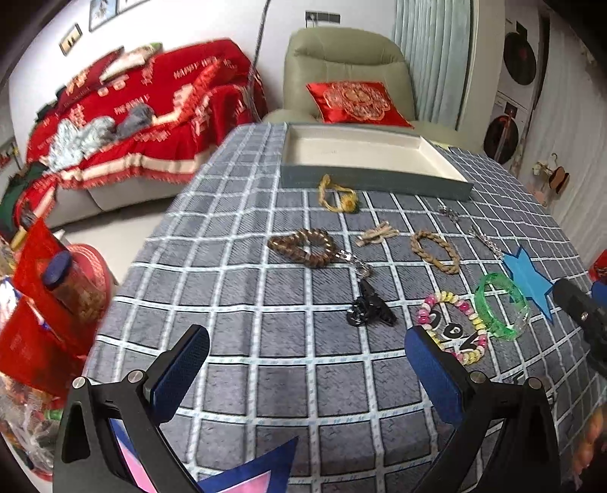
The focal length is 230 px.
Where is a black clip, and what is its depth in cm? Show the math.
Location: (367, 307)
Edges: (350, 324), (381, 299)
Size in the image = sqrt((381 - 350)^2 + (324 - 299)^2) = 40 px
True size ≈ 2.9 cm
Distance = focal length * true size / size in the image = 230 * 2.9 / 40 = 16.7 cm
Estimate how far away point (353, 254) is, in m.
0.215
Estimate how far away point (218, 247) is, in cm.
22.2
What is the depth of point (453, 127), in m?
0.987
